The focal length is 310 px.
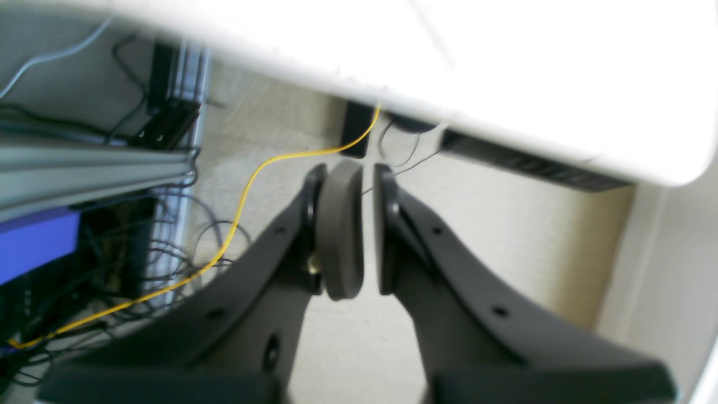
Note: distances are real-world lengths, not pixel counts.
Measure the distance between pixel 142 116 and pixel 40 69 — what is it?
230 millimetres

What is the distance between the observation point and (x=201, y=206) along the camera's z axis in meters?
0.786

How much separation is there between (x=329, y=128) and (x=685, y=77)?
733 mm

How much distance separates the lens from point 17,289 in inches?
20.01

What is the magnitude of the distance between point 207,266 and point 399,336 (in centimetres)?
61.2

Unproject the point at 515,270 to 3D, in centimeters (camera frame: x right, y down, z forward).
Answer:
(54.7, 24.2, 108.9)

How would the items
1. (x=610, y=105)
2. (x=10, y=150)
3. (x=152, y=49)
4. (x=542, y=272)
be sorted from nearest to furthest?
(x=610, y=105), (x=10, y=150), (x=152, y=49), (x=542, y=272)

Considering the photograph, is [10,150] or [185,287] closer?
[10,150]

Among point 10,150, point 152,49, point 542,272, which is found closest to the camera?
point 10,150

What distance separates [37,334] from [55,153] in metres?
0.481

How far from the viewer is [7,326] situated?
506 mm

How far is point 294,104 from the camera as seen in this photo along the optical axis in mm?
818

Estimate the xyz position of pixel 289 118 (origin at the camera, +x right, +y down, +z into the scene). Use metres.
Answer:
(-0.191, -0.223, 0.820)

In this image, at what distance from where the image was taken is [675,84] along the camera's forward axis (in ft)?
0.631

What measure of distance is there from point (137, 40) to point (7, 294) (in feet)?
1.899

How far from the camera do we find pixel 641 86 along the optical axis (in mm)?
185

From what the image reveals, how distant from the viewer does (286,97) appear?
80.9 centimetres

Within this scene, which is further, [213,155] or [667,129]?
[213,155]

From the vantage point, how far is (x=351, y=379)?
95.4 centimetres

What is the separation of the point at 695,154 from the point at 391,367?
97.4cm

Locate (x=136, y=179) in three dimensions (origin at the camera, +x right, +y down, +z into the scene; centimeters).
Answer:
(-35.5, -3.7, 48.3)

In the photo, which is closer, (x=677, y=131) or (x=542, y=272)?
(x=677, y=131)

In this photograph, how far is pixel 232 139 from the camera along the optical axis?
78.6 centimetres
